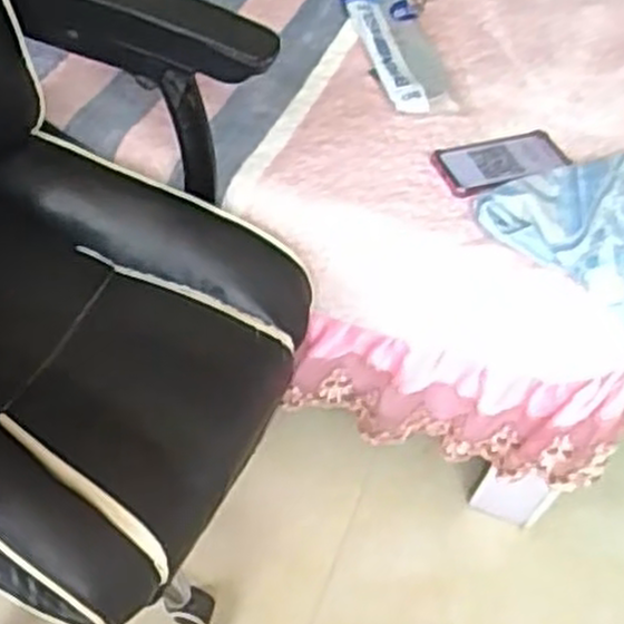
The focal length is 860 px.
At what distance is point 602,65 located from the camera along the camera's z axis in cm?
135.4

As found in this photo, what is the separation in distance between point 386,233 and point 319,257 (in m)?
0.086

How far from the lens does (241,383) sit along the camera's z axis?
35.17 inches

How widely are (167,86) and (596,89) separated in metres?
0.674

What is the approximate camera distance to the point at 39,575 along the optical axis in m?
0.707

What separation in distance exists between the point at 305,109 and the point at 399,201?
0.703ft

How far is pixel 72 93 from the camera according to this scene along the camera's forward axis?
3.844 feet

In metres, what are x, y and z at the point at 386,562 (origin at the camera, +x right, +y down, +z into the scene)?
(0.107, 0.368, 1.272)

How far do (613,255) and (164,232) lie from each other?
50.5 cm

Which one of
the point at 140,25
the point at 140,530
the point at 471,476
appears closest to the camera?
the point at 140,530

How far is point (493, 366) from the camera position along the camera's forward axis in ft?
3.661

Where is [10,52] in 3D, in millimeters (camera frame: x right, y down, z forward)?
(-332, -286, 927)

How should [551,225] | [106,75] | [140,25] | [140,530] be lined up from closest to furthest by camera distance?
1. [140,530]
2. [140,25]
3. [551,225]
4. [106,75]

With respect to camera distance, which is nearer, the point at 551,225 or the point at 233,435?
the point at 233,435

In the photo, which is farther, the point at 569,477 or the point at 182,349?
the point at 569,477

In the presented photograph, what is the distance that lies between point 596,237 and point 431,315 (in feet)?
0.680

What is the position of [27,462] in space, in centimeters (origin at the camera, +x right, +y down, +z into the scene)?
(-27.1, 14.4, 79.2)

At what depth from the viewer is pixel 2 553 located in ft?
2.300

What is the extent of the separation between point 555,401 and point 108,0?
27.97 inches

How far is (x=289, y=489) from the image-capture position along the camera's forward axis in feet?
4.484

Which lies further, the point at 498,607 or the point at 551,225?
the point at 498,607

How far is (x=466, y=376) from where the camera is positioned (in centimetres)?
114.1

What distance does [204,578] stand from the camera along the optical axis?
4.018 feet
